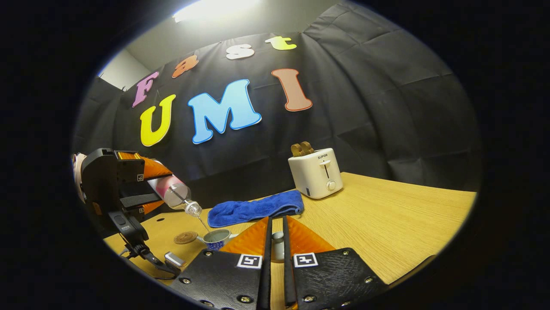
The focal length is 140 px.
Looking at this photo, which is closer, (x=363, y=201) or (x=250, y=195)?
(x=363, y=201)

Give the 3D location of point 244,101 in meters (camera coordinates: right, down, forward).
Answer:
(-0.163, -0.332, 0.639)

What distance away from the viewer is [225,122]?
0.624 meters

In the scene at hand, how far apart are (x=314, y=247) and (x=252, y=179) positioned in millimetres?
571

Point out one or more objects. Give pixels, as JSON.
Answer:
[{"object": "lid", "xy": [278, 246]}]

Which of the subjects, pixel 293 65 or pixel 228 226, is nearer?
pixel 228 226

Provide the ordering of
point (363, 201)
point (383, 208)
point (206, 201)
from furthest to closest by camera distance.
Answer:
point (206, 201)
point (363, 201)
point (383, 208)

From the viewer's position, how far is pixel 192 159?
0.607 meters

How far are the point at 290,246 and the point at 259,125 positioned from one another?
617 mm

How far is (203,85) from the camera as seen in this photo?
638mm

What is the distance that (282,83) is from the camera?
668 millimetres

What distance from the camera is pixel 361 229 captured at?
180mm

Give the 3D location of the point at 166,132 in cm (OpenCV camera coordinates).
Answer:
(-62.1, -16.7, 58.2)

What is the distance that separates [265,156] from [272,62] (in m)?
0.689

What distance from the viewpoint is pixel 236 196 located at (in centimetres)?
62.3

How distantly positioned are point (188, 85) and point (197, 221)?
0.871 metres

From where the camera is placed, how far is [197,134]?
61.1cm

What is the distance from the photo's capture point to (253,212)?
1.287ft
